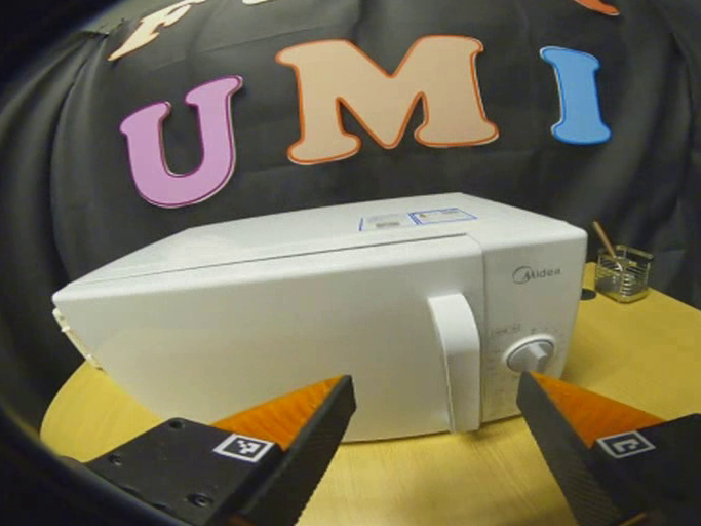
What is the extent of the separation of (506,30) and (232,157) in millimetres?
576

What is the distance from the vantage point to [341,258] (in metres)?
0.189

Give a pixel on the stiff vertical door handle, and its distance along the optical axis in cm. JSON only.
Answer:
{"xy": [457, 358], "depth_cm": 16.7}

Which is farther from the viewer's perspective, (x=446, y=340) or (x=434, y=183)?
(x=434, y=183)

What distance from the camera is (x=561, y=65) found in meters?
0.433

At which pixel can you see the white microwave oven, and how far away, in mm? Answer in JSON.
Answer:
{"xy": [308, 327], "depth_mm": 197}

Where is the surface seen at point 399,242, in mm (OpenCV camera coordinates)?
(30, -14, 197)

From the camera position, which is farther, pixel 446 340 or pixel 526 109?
pixel 526 109

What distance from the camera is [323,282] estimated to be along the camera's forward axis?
18.5 centimetres

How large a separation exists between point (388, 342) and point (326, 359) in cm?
4.3

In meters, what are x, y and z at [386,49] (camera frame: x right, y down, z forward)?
(0.035, -0.421, 0.461)

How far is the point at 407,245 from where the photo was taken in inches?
7.56

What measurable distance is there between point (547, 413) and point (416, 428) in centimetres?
18.3

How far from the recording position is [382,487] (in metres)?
0.211

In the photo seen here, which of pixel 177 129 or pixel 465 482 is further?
pixel 177 129

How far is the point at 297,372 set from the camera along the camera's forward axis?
0.212 meters

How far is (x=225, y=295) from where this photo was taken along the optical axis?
0.191 m

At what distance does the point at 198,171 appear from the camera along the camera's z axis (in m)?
0.539

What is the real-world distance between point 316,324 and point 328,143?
0.421 metres
